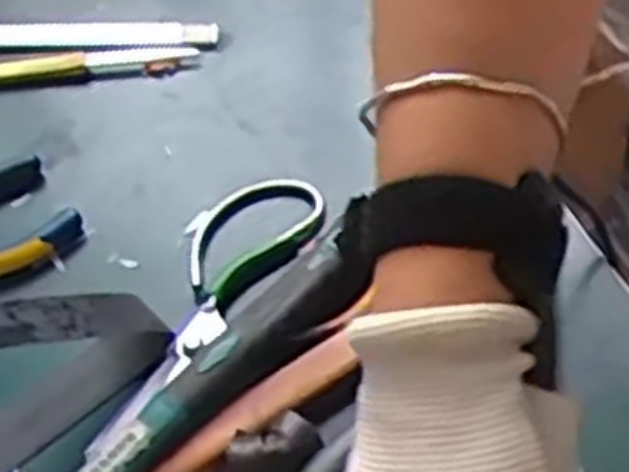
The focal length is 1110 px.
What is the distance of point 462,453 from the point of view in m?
0.285

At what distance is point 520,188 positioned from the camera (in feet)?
1.040

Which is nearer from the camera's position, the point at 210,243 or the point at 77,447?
the point at 77,447

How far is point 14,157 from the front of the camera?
0.640 m

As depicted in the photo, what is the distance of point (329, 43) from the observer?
715mm

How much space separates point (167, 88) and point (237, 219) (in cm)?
11.6

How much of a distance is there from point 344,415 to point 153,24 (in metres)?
0.303

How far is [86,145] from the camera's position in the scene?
2.141 feet

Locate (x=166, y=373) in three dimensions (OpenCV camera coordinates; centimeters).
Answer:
(-7.3, 6.8, 54.5)

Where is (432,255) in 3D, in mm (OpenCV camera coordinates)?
(32, 5, 301)

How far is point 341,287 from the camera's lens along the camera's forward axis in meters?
0.554

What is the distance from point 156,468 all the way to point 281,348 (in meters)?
0.087

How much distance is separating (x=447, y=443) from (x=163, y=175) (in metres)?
0.385

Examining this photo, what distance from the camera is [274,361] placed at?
1.774 feet

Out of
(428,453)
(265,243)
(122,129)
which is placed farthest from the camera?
(122,129)

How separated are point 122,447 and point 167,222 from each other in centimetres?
15.5

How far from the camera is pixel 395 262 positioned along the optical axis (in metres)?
0.310

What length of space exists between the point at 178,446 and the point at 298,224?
0.150m

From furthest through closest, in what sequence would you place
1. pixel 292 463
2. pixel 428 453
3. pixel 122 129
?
pixel 122 129 > pixel 292 463 > pixel 428 453

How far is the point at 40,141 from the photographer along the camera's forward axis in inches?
25.61

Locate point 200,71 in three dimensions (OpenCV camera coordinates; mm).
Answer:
(-70, -101, 691)

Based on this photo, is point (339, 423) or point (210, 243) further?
point (210, 243)

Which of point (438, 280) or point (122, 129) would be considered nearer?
point (438, 280)
